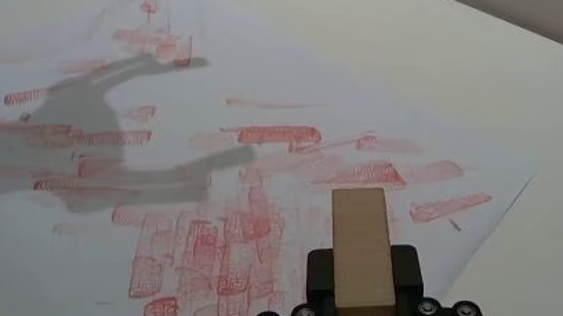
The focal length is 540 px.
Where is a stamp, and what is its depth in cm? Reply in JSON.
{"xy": [362, 261], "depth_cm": 15.8}
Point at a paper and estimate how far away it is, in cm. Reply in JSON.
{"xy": [225, 207], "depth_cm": 24.7}
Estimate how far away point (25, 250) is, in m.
0.223
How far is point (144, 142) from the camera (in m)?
0.275
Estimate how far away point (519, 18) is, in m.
0.402
